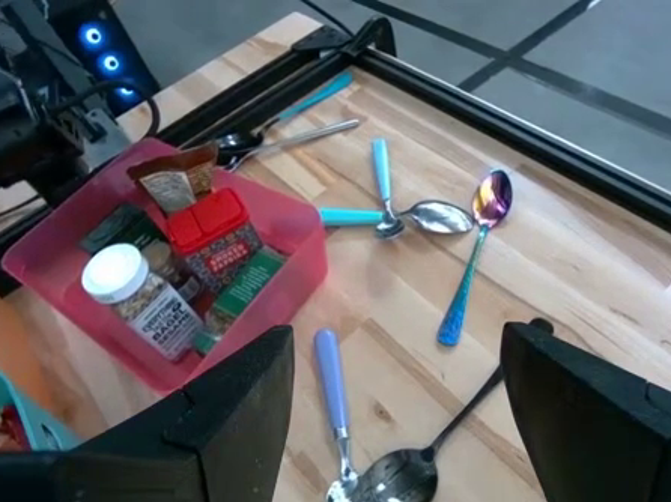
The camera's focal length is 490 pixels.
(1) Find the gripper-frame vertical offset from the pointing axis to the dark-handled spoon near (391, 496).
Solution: 19.1 centimeters down.
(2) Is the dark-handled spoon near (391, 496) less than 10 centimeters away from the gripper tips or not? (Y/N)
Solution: N.
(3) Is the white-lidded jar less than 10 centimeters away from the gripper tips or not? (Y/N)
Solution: N.
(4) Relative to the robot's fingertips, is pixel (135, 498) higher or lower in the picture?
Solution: Lower.
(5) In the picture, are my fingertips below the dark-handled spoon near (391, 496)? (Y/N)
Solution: N.
